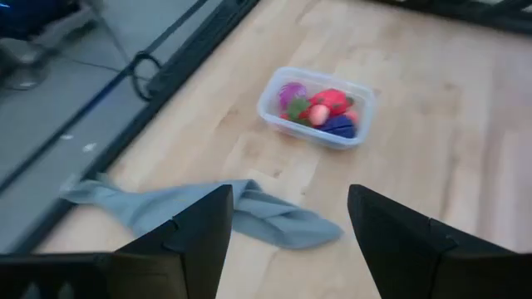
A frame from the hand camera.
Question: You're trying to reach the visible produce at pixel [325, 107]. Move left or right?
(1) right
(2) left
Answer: 1

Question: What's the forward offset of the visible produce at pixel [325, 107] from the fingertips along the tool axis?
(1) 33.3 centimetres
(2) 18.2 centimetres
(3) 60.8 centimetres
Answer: 1

